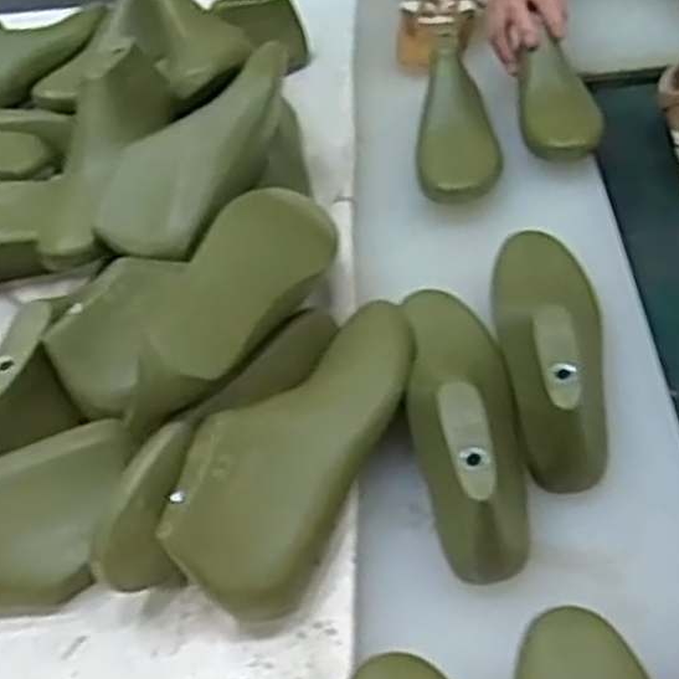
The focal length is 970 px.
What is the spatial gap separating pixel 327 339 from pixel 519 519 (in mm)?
214

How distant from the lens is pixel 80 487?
0.664 m

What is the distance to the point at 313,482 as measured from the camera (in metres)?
0.608

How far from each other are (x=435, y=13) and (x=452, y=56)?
0.209 meters

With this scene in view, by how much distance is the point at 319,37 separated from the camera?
121.7cm

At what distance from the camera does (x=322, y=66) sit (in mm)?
1160

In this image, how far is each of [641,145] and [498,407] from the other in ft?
1.658

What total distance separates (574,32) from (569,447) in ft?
2.662

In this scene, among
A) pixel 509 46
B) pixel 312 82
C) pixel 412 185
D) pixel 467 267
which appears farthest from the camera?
pixel 312 82

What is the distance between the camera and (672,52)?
3.649 ft

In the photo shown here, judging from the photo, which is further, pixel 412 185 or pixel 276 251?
pixel 412 185

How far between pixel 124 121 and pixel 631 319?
48.0cm

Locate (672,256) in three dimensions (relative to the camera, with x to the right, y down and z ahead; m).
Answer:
(0.308, -0.077, 0.864)

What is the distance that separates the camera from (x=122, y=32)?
1182mm

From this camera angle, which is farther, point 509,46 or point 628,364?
point 509,46

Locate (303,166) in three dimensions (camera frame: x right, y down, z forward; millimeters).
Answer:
(-34, -171, 977)

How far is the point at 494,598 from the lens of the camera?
0.584 metres

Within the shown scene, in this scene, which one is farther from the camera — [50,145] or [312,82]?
[312,82]

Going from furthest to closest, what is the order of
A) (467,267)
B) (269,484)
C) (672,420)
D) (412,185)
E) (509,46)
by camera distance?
(509,46) → (412,185) → (467,267) → (672,420) → (269,484)

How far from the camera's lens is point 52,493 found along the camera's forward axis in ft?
2.170

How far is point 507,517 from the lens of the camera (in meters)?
0.560

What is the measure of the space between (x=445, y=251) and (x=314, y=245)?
13.6cm

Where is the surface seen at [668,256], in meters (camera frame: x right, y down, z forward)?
(0.304, -0.077, 0.863)
